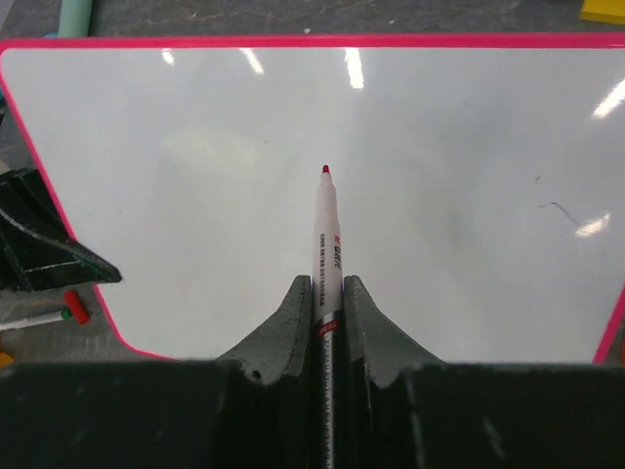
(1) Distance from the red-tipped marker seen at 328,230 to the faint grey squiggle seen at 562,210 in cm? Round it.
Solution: 15 cm
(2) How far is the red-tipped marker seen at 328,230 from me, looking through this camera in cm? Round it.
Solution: 15 cm
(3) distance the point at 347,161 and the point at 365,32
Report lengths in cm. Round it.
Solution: 30 cm
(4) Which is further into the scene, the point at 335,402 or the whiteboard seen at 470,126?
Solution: the whiteboard seen at 470,126
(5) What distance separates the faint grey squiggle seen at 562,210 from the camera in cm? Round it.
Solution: 22 cm
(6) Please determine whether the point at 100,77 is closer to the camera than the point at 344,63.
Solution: nope
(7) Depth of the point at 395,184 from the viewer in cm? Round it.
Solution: 24 cm
